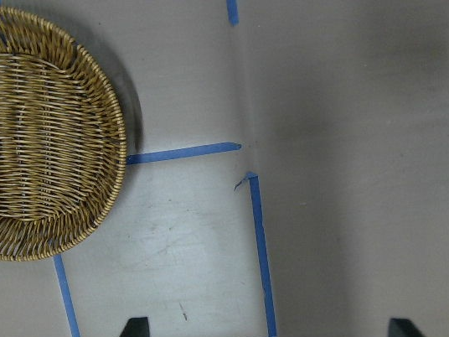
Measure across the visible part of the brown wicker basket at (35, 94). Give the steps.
Real size ≈ 23.6 cm
Edges: (41, 18), (41, 257)
Size in the image = 257 − 18 = 239 px
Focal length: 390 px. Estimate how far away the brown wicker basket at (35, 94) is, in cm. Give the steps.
Depth = focal length × real size / size in the image = 390 × 23.6 / 239 = 38.5 cm
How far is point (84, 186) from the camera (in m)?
0.43
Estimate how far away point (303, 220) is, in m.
0.43
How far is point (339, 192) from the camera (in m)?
0.43
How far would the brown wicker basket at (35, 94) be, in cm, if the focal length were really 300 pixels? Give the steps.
Depth = focal length × real size / size in the image = 300 × 23.6 / 239 = 29.6 cm
